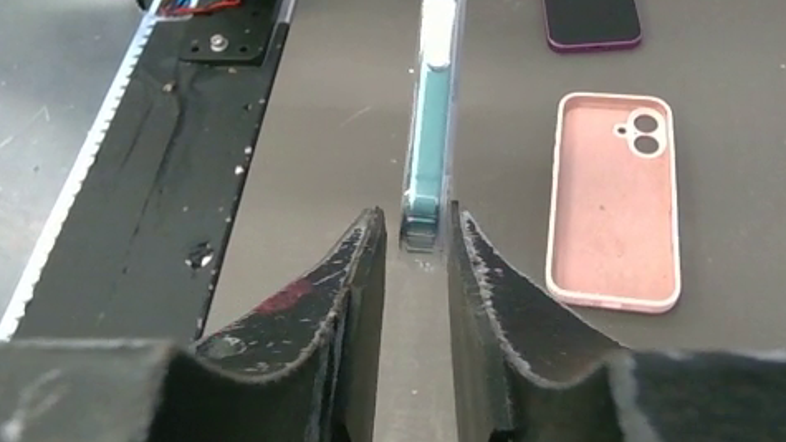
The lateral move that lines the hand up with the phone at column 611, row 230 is 4.5 inches right.
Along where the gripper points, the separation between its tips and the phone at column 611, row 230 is 5.1 inches.
